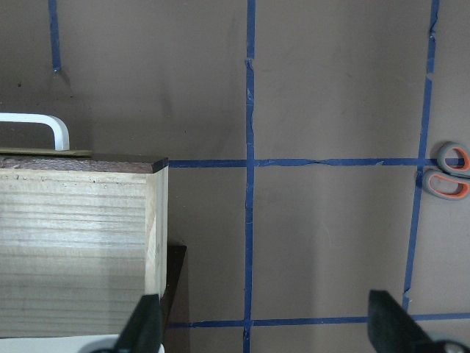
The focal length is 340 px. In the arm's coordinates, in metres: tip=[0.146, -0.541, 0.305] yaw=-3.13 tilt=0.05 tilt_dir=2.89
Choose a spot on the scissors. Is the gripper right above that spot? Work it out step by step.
Scissors: pixel (457, 176)
Where the gripper would land: (235, 191)
Error right in the picture ≈ 0.313 m
Error up in the picture ≈ 0.010 m
Picture right, in the arm's axes = (cos(yaw), sin(yaw)) = (cos(-3.13), sin(-3.13)) = (-1.000, -0.012)
Picture up, in the arm's axes = (-sin(yaw), cos(yaw)) = (0.012, -1.000)
Move = error right × picture right + error up × picture up = 0.313 × (-1.000, -0.012) + 0.010 × (0.012, -1.000) = (-0.313, -0.014) m
Goal = tip + move = (0.146, -0.541) + (-0.313, -0.014) = (-0.167, -0.555) m
Length of the move = √((-0.313)² + (-0.014)²) = 0.313 m
Lined up (within 0.02 m)? 0.313 ≥ 0.02, so no
